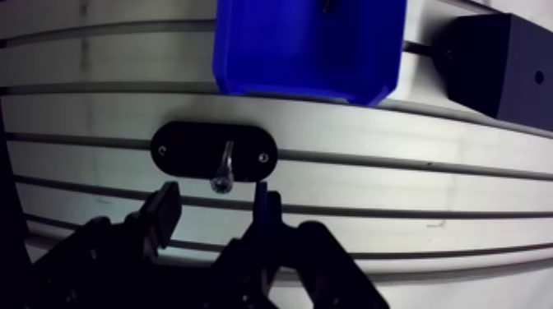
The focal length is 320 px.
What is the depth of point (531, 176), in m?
0.268
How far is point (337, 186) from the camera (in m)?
0.268
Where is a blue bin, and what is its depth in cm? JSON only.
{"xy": [304, 48], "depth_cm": 22.4}
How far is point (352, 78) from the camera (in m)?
0.214
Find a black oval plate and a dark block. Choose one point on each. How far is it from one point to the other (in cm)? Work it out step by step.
Black oval plate: pixel (187, 146), depth ≈ 24.4 cm
Dark block: pixel (492, 57), depth ≈ 17.0 cm
Difference in the image plane ≈ 22.8 cm
Depth difference = 24.4 - 17.0 = 7.4 cm
Distance = √(difference in the image plane² + depth difference²) = √(22.8² + 7.4²) = 24.0 cm
